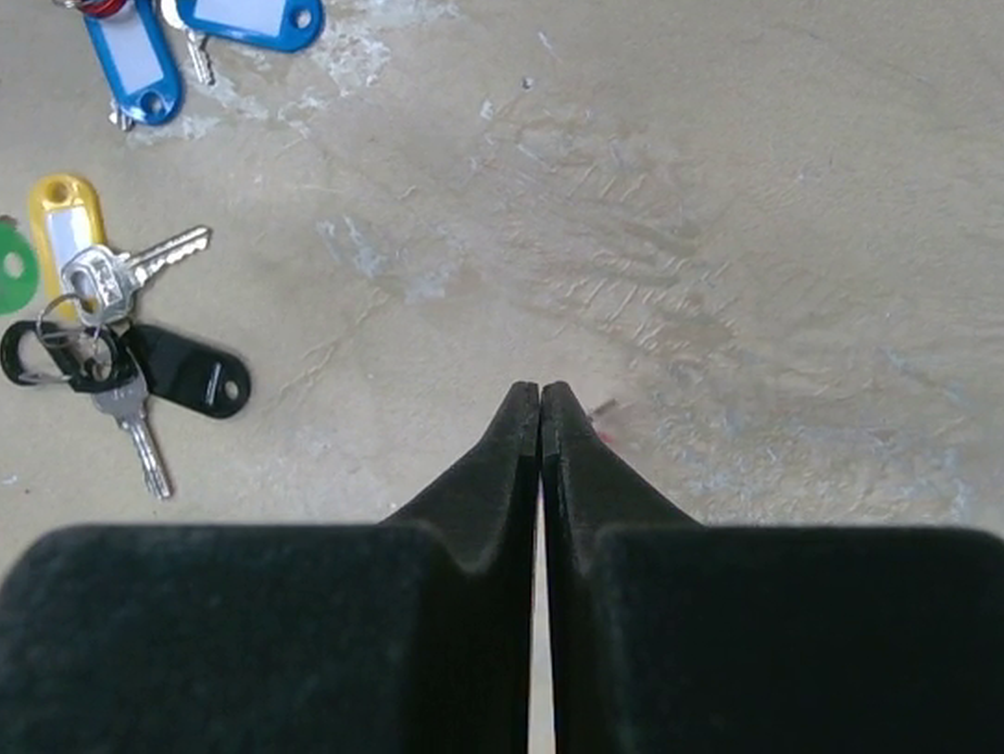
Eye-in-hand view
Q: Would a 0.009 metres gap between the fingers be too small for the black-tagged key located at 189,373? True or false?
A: true
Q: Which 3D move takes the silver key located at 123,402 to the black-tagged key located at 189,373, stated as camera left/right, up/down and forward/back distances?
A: right by 0.025 metres, up by 0.010 metres and back by 0.005 metres
